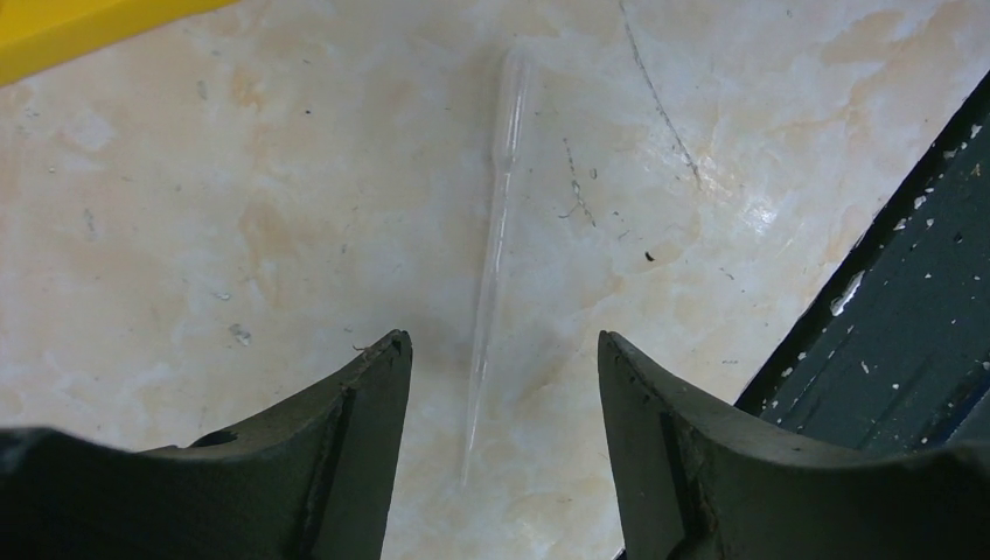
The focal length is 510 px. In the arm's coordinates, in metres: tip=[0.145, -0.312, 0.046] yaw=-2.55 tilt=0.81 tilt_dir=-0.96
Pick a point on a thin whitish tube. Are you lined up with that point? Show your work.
Thin whitish tube: at (517, 67)
Where the gripper would land if lowered straight down: (504, 328)
Error right in the image ≈ 0.004 m
Error up in the image ≈ 0.091 m
Image right, in the arm's axes = (cos(yaw), sin(yaw)) = (cos(-2.55), sin(-2.55)) = (-0.830, -0.558)
Image up, in the arm's axes = (-sin(yaw), cos(yaw)) = (0.558, -0.830)
Move = error right × image right + error up × image up = 0.004 × (-0.830, -0.558) + 0.091 × (0.558, -0.830) = (0.047, -0.078) m
Goal = tip + move = (0.145, -0.312) + (0.047, -0.078) = (0.192, -0.390) m
Length of the move = √(0.047² + (-0.078)²) = 0.091 m
Lined up (within 0.02 m)? 0.091 ≥ 0.02, so no
